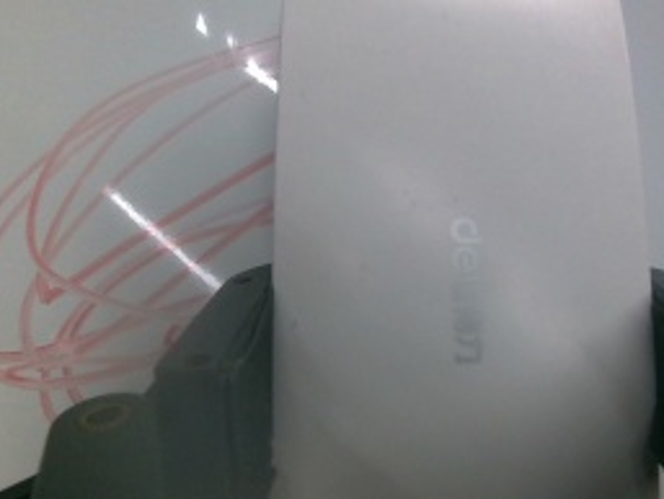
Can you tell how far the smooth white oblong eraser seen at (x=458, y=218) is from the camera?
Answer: 85 mm
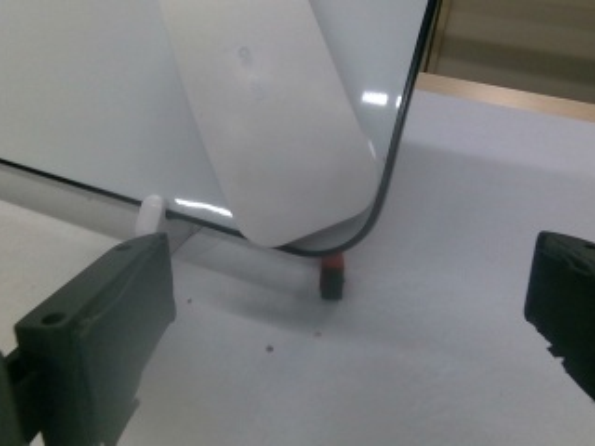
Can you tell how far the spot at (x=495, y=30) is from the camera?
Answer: 1298 mm
